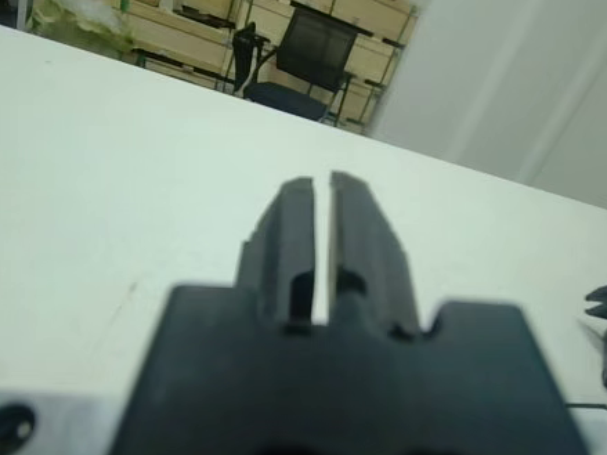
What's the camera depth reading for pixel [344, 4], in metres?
2.54 m
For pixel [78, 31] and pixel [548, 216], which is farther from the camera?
pixel [78, 31]
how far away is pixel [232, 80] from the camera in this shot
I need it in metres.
2.49 m
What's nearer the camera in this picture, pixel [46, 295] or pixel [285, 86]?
pixel [46, 295]
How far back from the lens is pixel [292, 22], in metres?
2.24 m
